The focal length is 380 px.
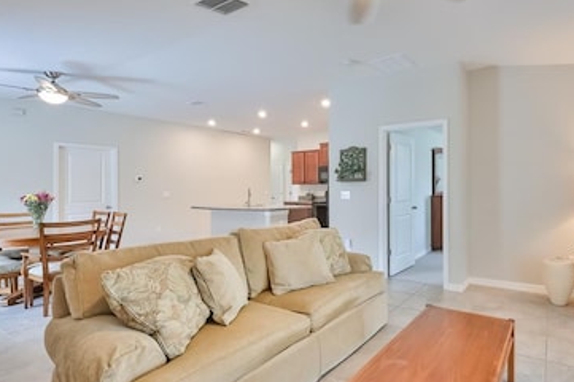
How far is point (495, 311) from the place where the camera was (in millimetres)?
3519

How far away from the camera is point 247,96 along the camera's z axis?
6.05m

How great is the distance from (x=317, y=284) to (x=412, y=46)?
249cm

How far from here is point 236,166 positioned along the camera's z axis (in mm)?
9729

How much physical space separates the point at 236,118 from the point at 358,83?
11.6 feet

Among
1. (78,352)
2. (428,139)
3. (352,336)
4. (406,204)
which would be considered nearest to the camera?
(78,352)

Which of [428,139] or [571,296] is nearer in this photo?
[571,296]

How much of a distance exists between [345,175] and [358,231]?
0.78m

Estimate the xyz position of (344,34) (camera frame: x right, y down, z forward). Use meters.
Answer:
(0.57, -1.49, 3.41)

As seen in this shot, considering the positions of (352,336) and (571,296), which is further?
(571,296)

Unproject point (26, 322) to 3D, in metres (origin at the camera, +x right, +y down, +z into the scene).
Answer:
(-2.35, 1.20, 4.30)

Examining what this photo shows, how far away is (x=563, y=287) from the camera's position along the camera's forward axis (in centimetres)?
345

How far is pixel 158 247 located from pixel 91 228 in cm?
275

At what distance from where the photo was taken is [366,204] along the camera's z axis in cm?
498

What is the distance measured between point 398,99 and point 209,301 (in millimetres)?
3372

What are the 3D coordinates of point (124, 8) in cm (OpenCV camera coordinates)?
(-118, -141, 311)

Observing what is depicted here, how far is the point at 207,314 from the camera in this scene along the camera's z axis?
94.0 inches

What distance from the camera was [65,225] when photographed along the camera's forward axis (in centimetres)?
442

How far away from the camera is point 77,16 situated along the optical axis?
3292 millimetres

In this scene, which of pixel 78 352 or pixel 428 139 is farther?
pixel 428 139

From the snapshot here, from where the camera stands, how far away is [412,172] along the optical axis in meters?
5.57

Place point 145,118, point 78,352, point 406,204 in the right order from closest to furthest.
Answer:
point 78,352 → point 406,204 → point 145,118

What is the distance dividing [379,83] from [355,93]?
40 centimetres
